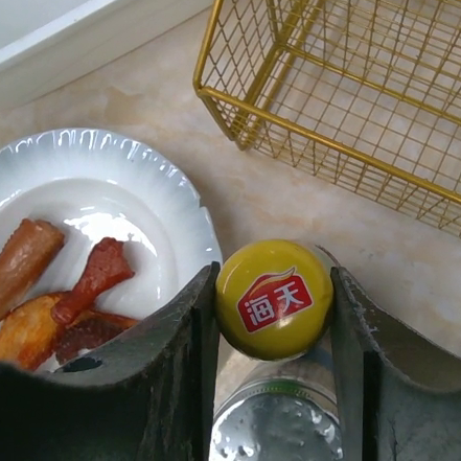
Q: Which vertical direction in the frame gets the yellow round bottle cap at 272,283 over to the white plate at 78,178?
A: Up
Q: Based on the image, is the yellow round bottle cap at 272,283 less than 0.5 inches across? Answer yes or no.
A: No
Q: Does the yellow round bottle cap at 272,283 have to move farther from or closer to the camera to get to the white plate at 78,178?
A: Farther
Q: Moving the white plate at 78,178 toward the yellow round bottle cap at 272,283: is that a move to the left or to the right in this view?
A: Right
